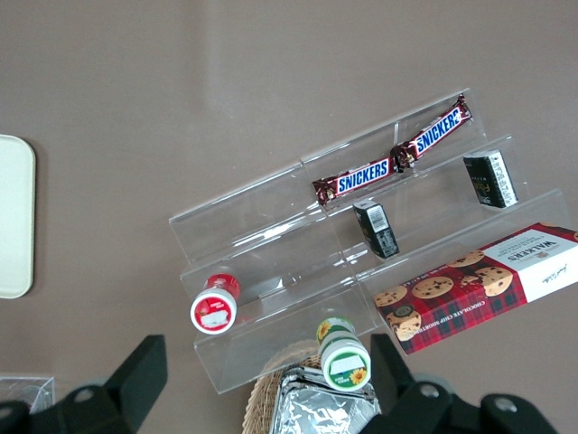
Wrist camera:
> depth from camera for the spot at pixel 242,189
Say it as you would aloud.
Twenty-two inches
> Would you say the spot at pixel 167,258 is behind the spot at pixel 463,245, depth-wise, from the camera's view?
Yes
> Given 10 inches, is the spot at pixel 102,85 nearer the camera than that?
No
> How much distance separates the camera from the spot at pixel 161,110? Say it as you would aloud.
Twenty-two inches
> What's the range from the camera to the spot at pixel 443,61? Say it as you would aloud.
Twenty-two inches
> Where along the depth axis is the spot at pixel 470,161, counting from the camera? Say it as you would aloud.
Twenty inches
